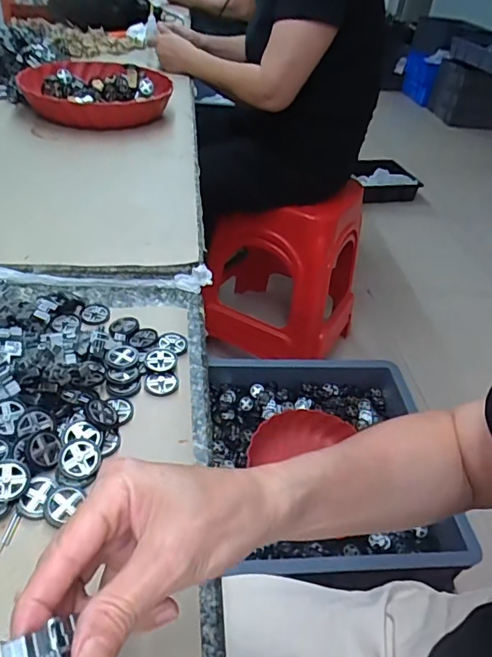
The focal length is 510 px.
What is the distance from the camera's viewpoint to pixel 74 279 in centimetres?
51.2

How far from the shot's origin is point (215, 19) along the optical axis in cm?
164.0

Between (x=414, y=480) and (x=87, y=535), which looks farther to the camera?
(x=414, y=480)

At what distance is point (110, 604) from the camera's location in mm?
201

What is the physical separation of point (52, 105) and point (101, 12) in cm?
59.7

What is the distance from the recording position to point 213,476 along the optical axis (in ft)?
0.80

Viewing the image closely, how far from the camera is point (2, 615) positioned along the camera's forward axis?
282 millimetres

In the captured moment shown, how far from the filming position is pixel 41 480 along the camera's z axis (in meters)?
0.34

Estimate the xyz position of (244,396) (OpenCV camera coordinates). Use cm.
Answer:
(-0.3, 13.0, 96.7)

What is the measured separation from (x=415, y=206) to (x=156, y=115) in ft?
5.69

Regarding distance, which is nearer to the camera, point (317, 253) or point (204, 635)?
point (204, 635)

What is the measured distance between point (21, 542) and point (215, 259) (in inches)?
48.43

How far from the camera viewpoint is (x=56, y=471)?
1.132 feet

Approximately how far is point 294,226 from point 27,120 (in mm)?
577

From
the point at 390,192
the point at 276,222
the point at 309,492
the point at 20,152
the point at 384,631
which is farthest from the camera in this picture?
the point at 390,192

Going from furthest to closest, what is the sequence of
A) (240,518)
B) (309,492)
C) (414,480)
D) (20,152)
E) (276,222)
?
(276,222), (20,152), (414,480), (309,492), (240,518)

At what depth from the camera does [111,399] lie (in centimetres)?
39.8

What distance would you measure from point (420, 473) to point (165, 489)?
0.19 metres

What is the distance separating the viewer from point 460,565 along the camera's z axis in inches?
28.17

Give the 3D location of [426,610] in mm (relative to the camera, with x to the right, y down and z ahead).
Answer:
(166, 260, 466)

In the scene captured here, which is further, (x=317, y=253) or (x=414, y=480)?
(x=317, y=253)

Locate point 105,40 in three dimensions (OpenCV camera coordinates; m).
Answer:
(-0.317, -0.648, 1.142)

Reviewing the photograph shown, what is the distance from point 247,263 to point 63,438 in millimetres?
1196
